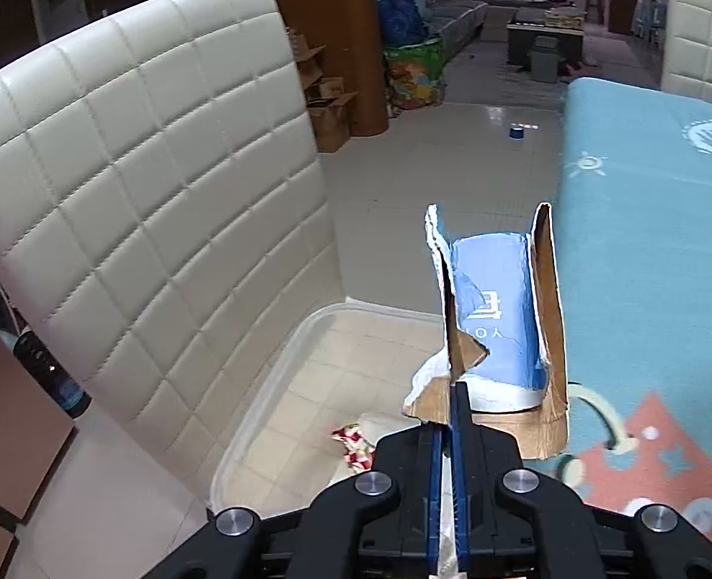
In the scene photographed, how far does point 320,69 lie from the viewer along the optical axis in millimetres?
2080

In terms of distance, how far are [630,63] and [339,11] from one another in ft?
9.54

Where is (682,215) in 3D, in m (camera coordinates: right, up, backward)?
(0.249, 0.059, -0.271)

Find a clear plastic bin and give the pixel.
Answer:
(271, 414)

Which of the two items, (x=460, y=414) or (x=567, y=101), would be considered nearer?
(x=460, y=414)

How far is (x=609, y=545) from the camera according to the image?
60mm

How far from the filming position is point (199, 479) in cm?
46.5

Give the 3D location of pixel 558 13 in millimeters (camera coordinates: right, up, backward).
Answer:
(1372, 2040, -2528)

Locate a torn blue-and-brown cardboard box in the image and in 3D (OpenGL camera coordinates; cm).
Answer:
[501, 324], at (4.2, -1.0, -12.2)

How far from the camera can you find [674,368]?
18.2 cm

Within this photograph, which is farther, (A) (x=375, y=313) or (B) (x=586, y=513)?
(A) (x=375, y=313)

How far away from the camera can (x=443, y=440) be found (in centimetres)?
10.1

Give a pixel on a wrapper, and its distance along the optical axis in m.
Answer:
[357, 443], 0.501 m

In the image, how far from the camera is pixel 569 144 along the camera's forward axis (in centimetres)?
38.8

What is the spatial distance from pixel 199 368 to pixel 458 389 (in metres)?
0.39

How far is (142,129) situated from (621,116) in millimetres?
504

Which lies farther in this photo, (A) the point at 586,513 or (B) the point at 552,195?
(B) the point at 552,195

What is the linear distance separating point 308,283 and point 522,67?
3.09 metres

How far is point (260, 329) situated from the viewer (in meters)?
0.53

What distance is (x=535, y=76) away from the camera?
2.71 metres
